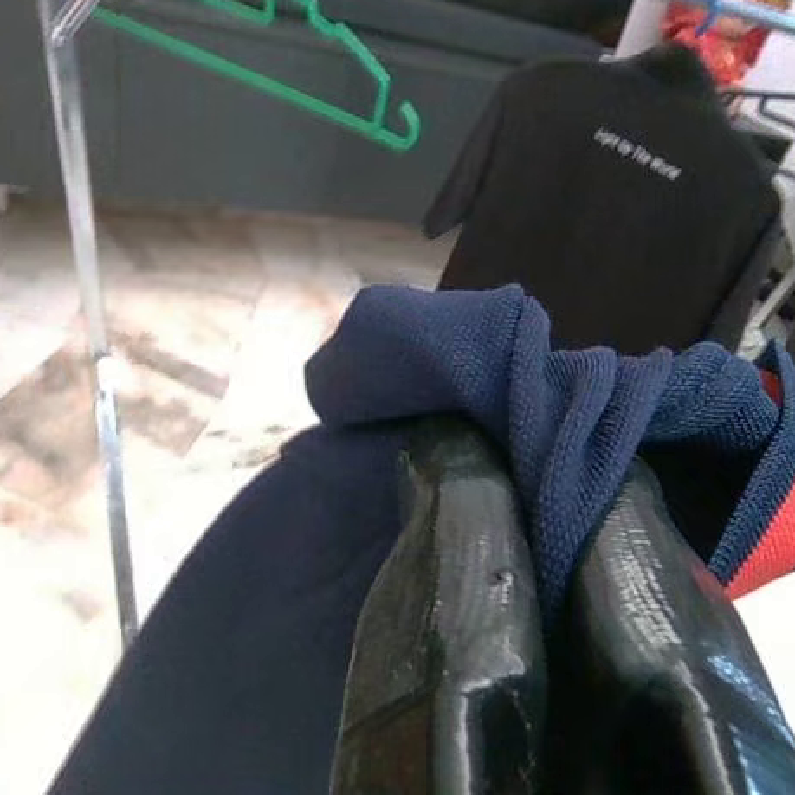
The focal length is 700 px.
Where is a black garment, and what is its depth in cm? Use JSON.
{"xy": [645, 144], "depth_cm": 77.1}
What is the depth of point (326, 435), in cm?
12.1
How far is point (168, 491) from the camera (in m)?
0.98
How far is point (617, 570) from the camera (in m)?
0.06
